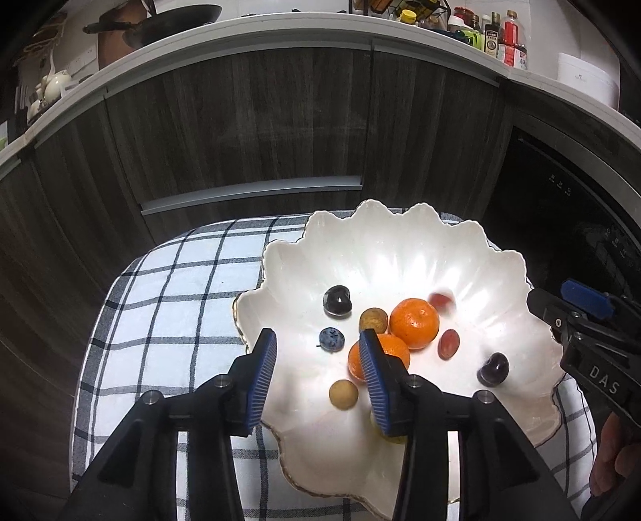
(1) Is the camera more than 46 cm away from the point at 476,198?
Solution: Yes.
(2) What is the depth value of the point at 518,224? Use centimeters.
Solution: 48.3
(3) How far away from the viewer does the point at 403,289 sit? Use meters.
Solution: 0.254
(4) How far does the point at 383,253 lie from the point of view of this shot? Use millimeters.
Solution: 260
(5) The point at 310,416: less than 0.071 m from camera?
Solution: No.
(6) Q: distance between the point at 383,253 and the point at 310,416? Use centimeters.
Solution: 17.9
